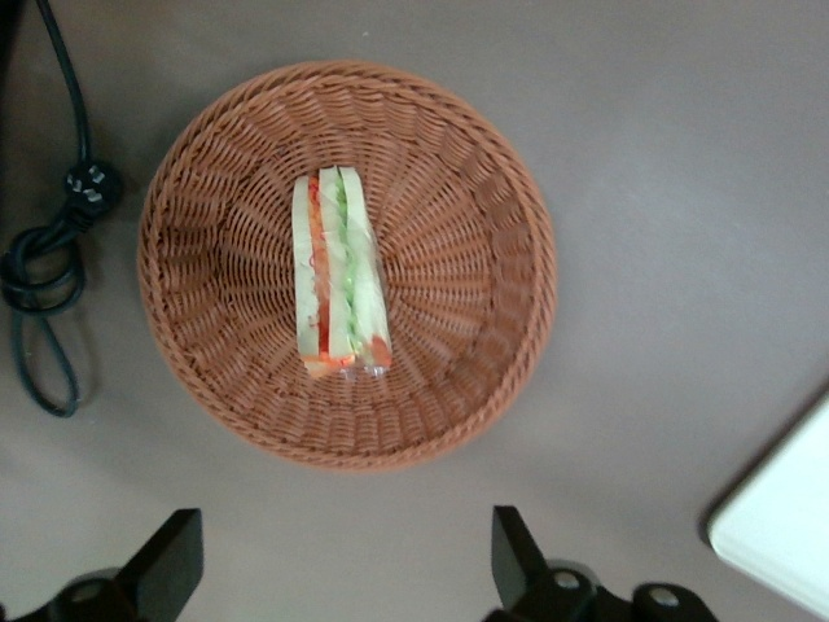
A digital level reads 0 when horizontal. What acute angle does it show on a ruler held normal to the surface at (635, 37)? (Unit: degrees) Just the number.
90

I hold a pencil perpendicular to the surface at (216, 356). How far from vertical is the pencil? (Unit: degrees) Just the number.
55

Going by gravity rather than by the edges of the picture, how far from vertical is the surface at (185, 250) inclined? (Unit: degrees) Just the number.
33

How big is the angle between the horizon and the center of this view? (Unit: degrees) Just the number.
74

